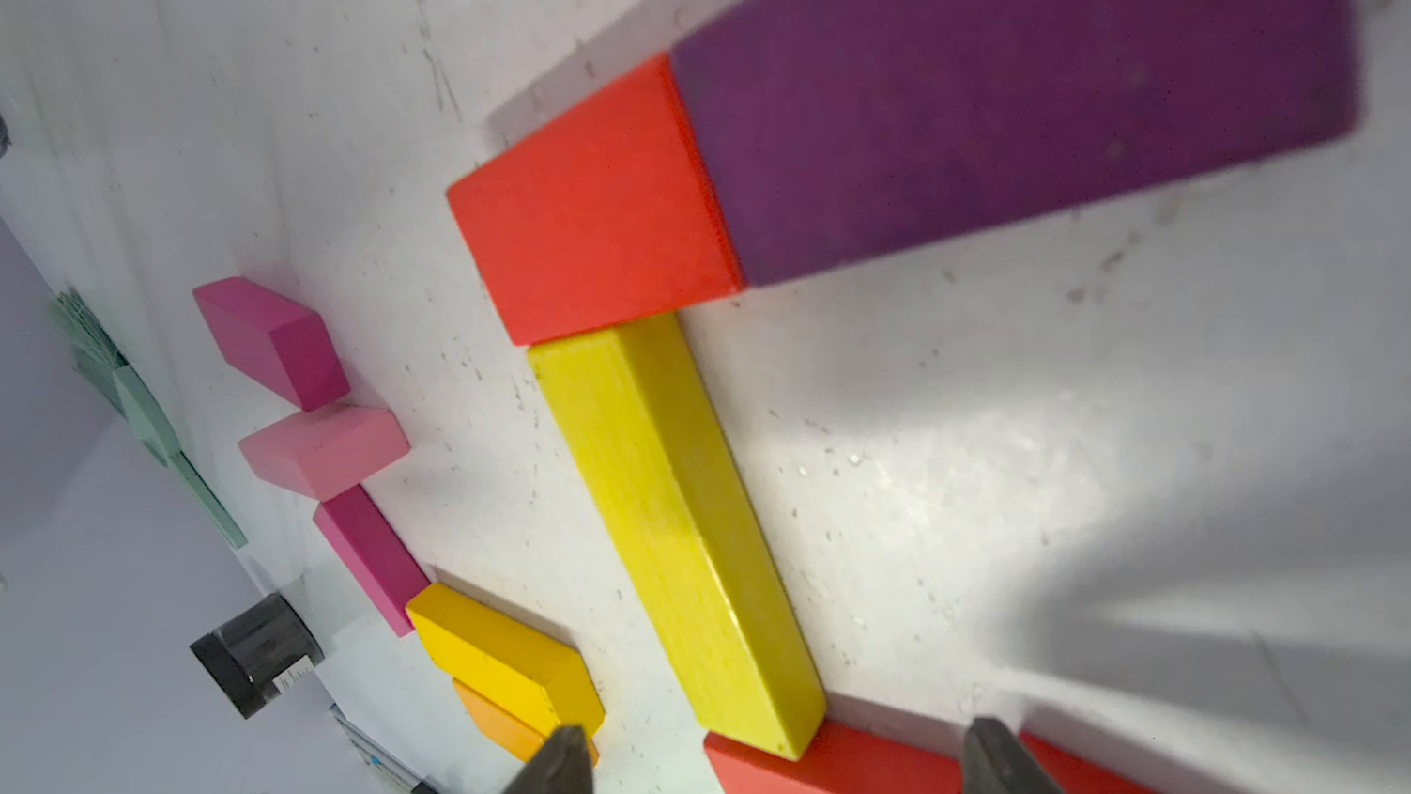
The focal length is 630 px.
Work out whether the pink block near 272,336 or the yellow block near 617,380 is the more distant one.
the pink block
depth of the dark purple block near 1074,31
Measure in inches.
approx. 2.0in
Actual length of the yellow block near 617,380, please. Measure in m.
approx. 0.088m
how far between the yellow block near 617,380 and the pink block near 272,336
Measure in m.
approx. 0.157m
